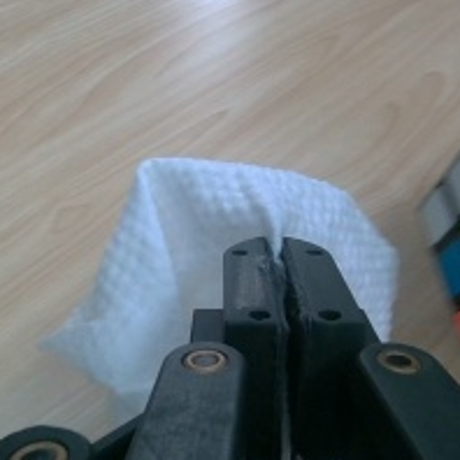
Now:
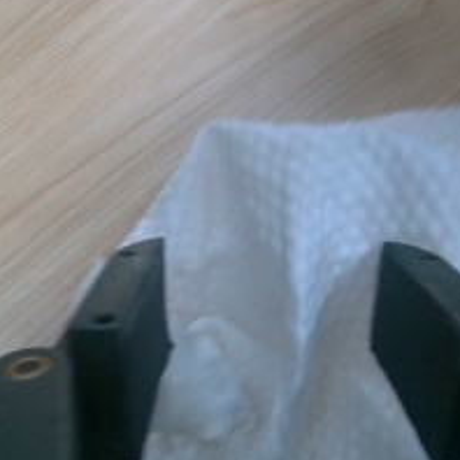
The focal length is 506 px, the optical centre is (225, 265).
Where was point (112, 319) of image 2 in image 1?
on the gripper
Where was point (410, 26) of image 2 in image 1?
[404, 208]
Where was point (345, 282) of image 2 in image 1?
hidden
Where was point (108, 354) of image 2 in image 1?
on the gripper
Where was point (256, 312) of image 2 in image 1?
hidden
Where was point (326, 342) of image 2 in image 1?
hidden
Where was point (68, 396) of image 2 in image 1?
on the gripper
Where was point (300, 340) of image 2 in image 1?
hidden
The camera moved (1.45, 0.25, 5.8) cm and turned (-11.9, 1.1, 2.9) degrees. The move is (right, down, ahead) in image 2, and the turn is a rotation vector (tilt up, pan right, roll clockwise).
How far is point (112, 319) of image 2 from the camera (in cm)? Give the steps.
In image 1: it moves with the camera, so can't triangulate
Depth ≈ 7.7 cm
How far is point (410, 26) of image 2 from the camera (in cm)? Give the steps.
In image 1: (404, 208)
Lens distortion: small
With the camera's turn undone = (404, 208) rotated by (11.9, -1.1, -2.9) degrees = (396, 89)
Disparity in y = 89 - 26 = 63 px
Pixels from centre = 89 - 265 = -176 px
Depth = (focal length × move down - pixels from centre × move ahead) / disparity = (506 × 0.25 - (-176) × 5.8) / 63 = (126.5 - (-1020.8)) / 63 = 1147.3 / 63 = 18.2 cm
